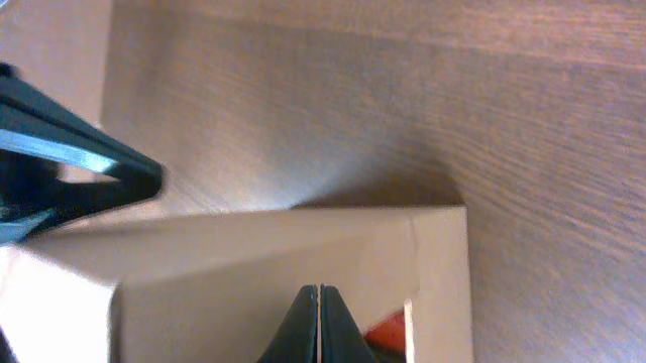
[request] What depth would a depth sensor at the camera report for pixel <517, 125>? Use cm.
[reply] 22.3
[request] How far does pixel <487, 266> lie from the point of view of this shot? Use cm.
[reply] 23.5
[request] Compare the depth of pixel <145, 124> and pixel <339, 35>; which is closer to the camera?
[reply] pixel <339, 35>
[request] How far away does pixel <384, 252> sit from the point where this was shot? Use cm.
[reply] 14.9
[request] the camera and pixel <621, 319> more than 30 centimeters apart? True or false?
[reply] False
[request] What distance is there between pixel <621, 319> and pixel <384, 252>? Use cm.
[reply] 15.9
